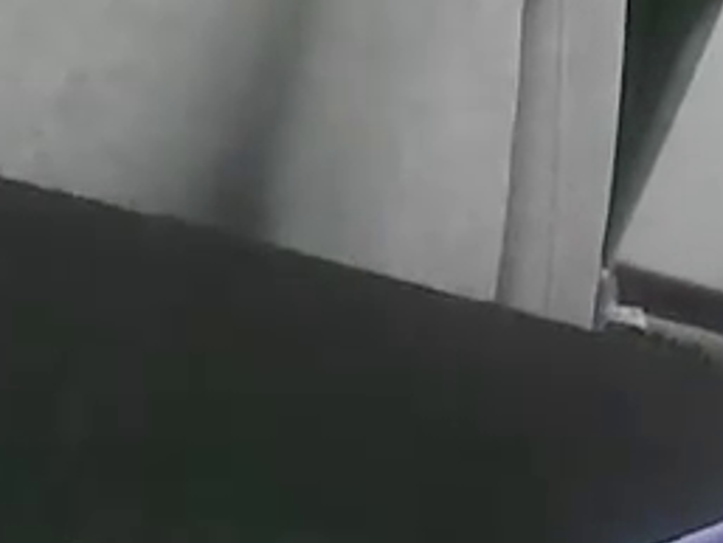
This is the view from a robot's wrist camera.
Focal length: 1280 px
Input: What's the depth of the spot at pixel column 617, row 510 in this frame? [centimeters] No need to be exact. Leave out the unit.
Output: 44
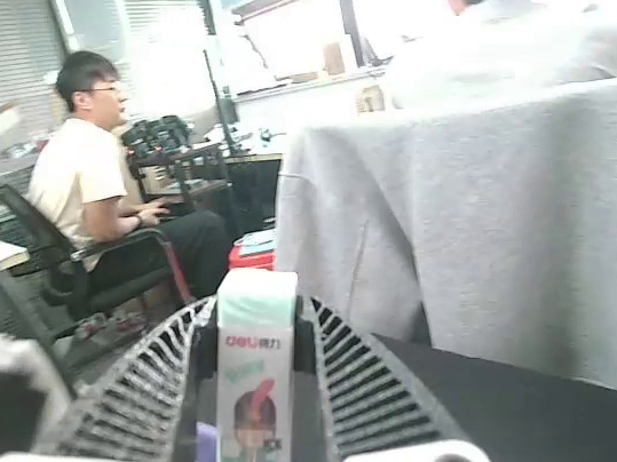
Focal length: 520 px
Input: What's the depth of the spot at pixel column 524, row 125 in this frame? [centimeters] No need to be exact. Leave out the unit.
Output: 50
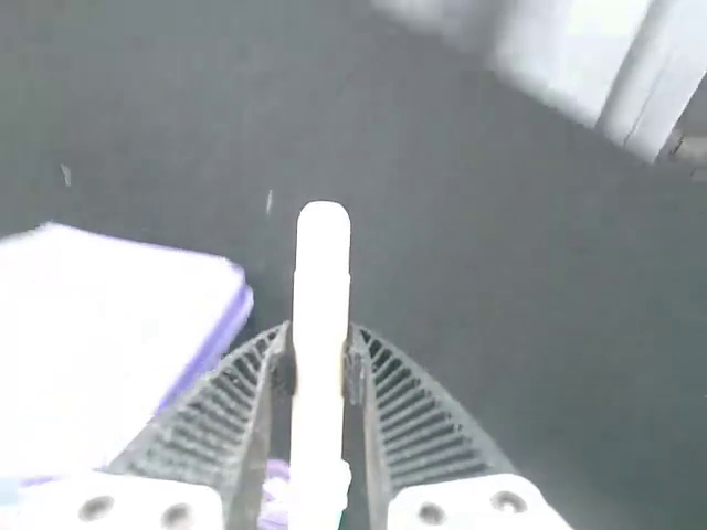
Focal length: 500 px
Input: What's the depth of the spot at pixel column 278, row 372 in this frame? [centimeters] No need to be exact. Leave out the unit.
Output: 12
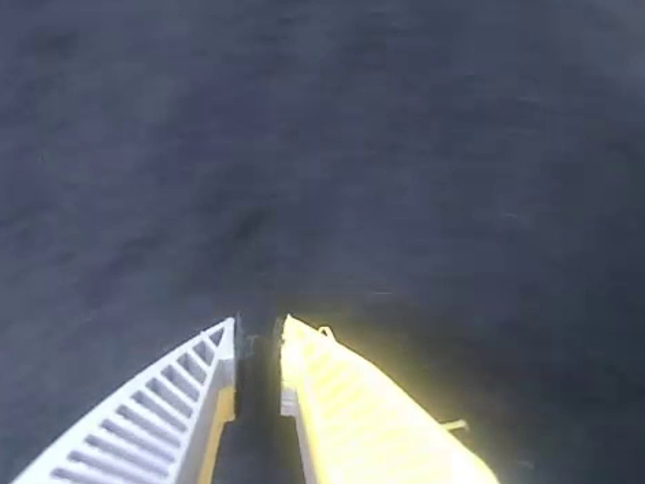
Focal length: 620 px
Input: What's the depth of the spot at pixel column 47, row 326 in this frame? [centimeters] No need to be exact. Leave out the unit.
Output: 14
